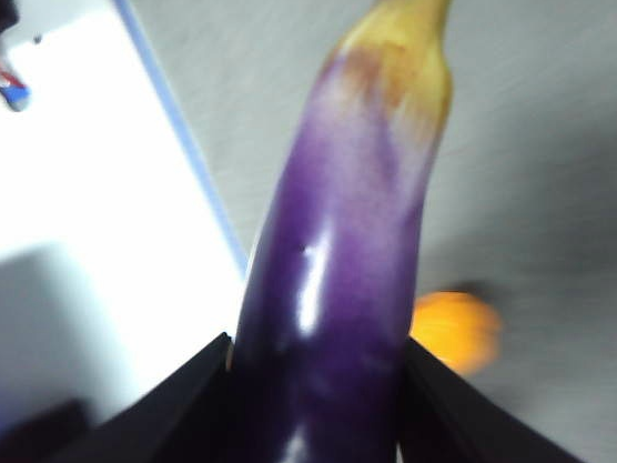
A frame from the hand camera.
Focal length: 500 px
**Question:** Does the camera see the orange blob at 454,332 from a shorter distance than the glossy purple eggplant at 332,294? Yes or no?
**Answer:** No.

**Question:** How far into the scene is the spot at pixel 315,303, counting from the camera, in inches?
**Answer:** 3.5 in.

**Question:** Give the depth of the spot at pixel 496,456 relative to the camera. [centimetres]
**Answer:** 7.0 cm.

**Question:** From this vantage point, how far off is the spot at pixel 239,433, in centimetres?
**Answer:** 9.3 cm.

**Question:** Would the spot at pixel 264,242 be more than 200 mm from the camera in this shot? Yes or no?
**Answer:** No.

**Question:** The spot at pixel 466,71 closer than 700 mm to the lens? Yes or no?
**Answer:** Yes.

